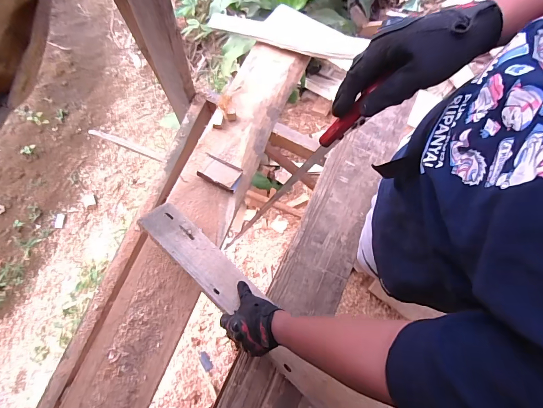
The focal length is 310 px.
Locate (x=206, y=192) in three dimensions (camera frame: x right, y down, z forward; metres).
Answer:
(-0.159, -0.028, 0.763)

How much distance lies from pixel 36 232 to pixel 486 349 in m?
2.40

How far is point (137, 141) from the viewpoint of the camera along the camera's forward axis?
7.187 feet

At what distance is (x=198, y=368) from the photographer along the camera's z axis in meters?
1.28

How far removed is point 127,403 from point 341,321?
19.85 inches

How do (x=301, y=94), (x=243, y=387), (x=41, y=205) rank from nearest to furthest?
1. (x=243, y=387)
2. (x=301, y=94)
3. (x=41, y=205)

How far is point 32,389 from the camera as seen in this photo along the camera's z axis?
5.322 feet

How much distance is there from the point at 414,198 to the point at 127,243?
648 mm

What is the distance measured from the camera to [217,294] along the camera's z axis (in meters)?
0.65

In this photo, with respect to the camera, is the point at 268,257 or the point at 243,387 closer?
the point at 243,387

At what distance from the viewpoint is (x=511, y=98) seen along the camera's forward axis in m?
0.26

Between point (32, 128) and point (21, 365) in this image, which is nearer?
point (21, 365)

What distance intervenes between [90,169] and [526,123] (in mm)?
2374

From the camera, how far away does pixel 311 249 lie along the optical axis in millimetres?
724

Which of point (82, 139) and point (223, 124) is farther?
point (82, 139)

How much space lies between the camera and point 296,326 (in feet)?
1.55

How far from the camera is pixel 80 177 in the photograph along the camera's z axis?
6.897 feet

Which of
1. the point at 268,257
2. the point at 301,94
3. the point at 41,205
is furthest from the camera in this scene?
the point at 41,205

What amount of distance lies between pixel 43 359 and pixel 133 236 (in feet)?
4.92

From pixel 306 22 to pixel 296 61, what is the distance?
0.11 m

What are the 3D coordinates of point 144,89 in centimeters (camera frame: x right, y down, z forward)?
(-94.9, -85.6, 231.9)

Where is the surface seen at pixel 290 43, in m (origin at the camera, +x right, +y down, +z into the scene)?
(0.052, -0.437, 0.845)

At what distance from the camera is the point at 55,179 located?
208.4cm
